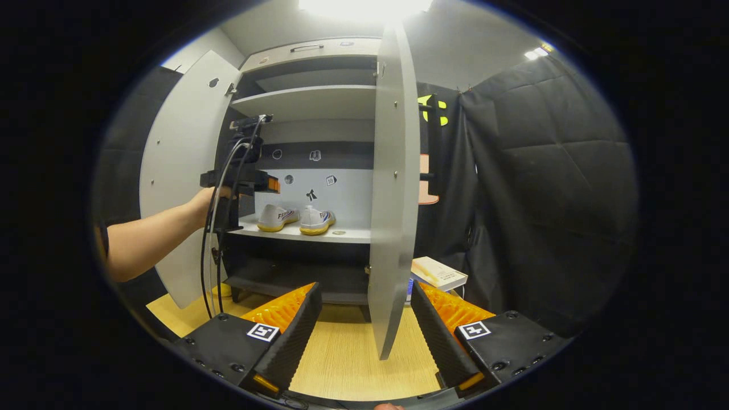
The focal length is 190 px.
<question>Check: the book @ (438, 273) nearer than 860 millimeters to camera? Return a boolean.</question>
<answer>true</answer>
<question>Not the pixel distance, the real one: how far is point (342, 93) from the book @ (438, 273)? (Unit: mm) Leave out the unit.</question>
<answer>811</answer>
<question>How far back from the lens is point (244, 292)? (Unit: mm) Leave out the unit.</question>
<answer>490</answer>
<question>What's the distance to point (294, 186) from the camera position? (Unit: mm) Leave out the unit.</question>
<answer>659</answer>
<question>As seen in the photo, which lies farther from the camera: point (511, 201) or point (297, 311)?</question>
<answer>point (511, 201)</answer>
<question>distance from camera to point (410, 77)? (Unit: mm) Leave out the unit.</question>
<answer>143</answer>
